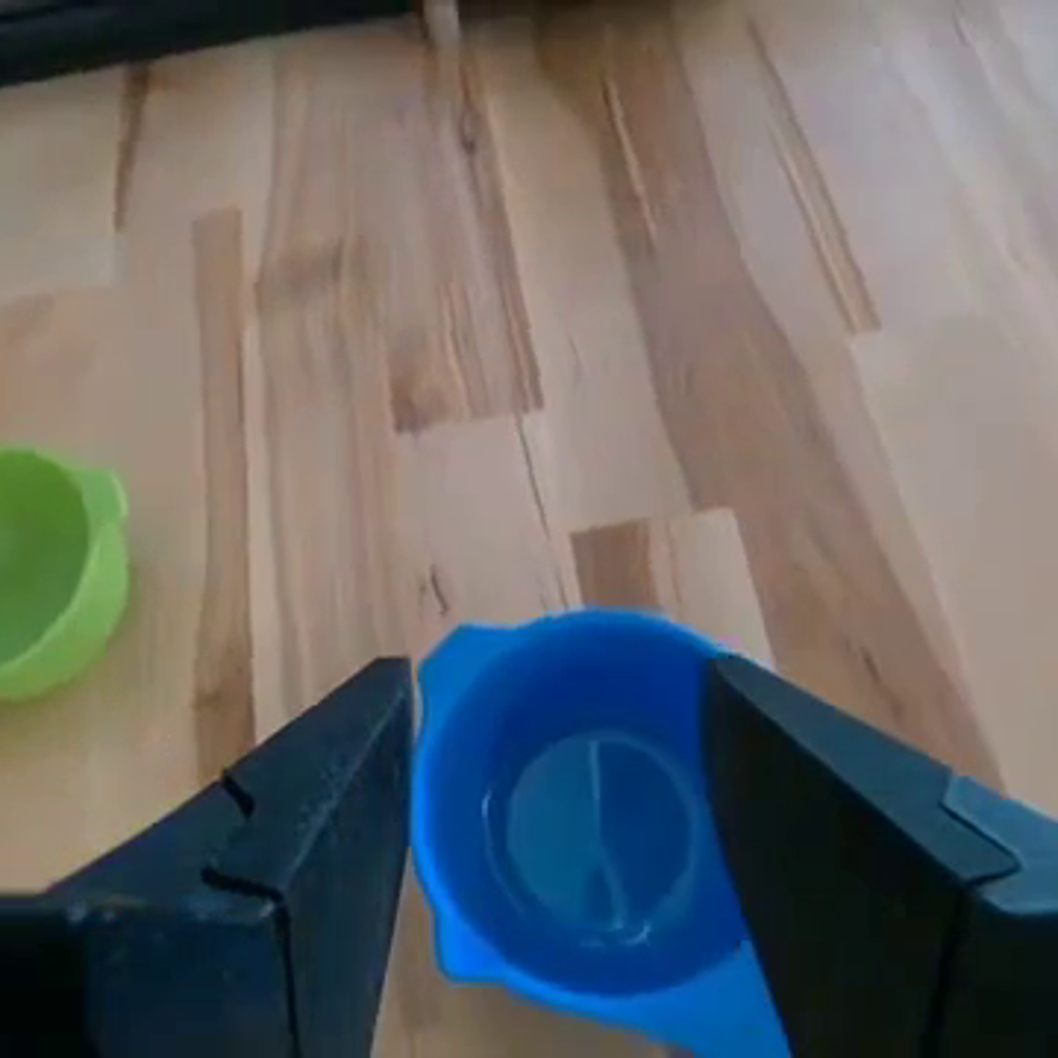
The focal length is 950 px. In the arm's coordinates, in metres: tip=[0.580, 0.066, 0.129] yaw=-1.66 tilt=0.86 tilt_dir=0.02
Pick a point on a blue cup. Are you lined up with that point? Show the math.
Blue cup: pixel (580, 809)
Going straight down, the gripper lands at: (590, 865)
Offset right in the picture ≈ -0.001 m
Offset up in the picture ≈ 0.013 m
Picture right, in the arm's axes = (cos(yaw), sin(yaw)) = (cos(-1.66), sin(-1.66)) = (-0.089, -0.996)
Picture up, in the arm's axes = (-sin(yaw), cos(yaw)) = (0.996, -0.089)
Move = offset right × picture right + offset up × picture up = -0.001 × (-0.089, -0.996) + 0.013 × (0.996, -0.089) = (0.013, 0.000) m
Target = tip + move = (0.580, 0.066) + (0.013, 0.000) = (0.593, 0.066) m
Length of the move = √(0.013² + 0.000²) = 0.013 m
Lined up (within 0.02 m)? 0.013 < 0.02, so yes
